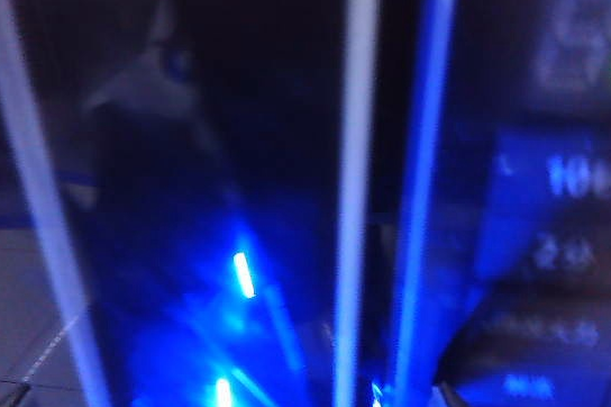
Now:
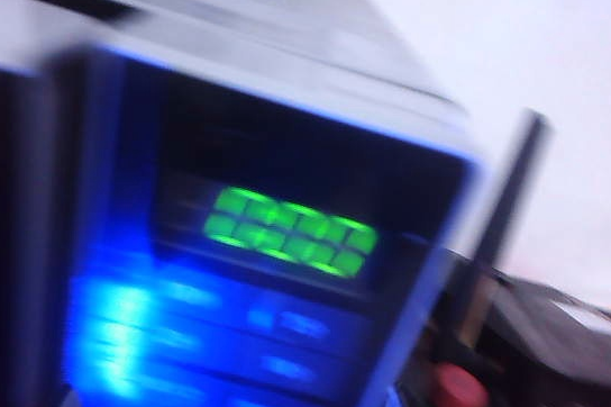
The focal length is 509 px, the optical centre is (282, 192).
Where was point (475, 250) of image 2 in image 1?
out of view
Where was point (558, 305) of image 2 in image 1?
out of view
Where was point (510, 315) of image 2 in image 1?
out of view
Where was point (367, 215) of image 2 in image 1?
out of view
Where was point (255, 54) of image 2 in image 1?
out of view
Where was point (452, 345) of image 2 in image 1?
out of view
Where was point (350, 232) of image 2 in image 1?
out of view
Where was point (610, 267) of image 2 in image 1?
out of view
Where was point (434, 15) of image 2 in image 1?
out of view
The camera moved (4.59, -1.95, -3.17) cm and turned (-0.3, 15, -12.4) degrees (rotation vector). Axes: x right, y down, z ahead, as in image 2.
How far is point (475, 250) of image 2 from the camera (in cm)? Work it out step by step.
Same point in image 1: out of view, so can't triangulate
Depth ≈ 31.8 cm
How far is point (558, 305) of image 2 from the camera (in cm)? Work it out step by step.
Same point in image 1: out of view, so can't triangulate
Depth ≈ 43.5 cm
